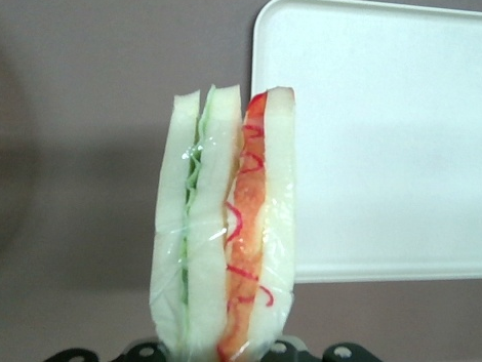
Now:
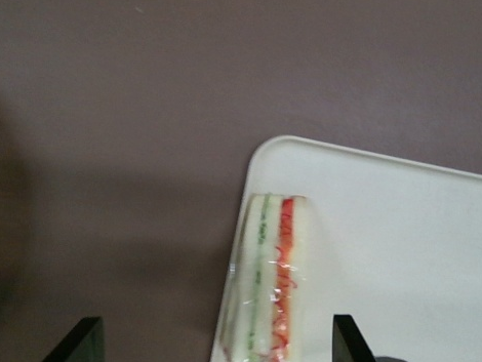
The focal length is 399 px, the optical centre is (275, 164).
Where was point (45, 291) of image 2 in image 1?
[70, 192]
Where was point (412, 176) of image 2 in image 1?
[411, 22]
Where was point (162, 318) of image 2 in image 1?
hidden
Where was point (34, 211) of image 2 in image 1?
[38, 113]
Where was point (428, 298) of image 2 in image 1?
[435, 138]
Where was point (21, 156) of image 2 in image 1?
[8, 56]
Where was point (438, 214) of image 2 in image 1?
[437, 56]
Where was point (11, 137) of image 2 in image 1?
out of view
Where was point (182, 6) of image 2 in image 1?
out of view
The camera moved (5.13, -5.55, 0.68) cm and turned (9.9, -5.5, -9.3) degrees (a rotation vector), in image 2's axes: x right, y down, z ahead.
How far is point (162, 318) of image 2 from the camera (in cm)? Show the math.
Same point in image 1: hidden, so can't triangulate
Depth ≈ 35.9 cm
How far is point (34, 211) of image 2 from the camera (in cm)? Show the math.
Same point in image 1: (38, 113)
Lens distortion: small
With the camera's turn undone = (38, 113) rotated by (-9.9, 5.5, 9.3) degrees = (95, 151)
Parallax in x = 95 - 34 = 61 px
Pixels from centre = 95 - 275 = -180 px
Depth = (focal length * move right - pixels from centre * move ahead) / parallax = (399 * 5.13 - (-180) * 0.68) / 61 = (2046.87 - (-122.4)) / 61 = 2169.27 / 61 = 35.6 cm
